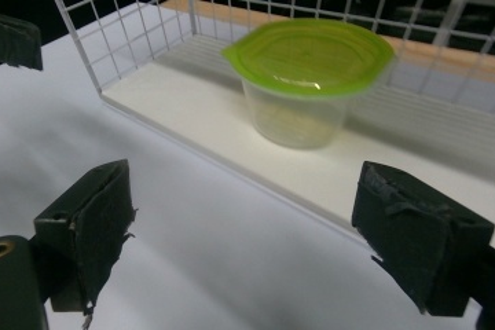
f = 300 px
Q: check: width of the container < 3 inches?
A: No
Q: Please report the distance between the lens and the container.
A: Approximately 8.2 inches
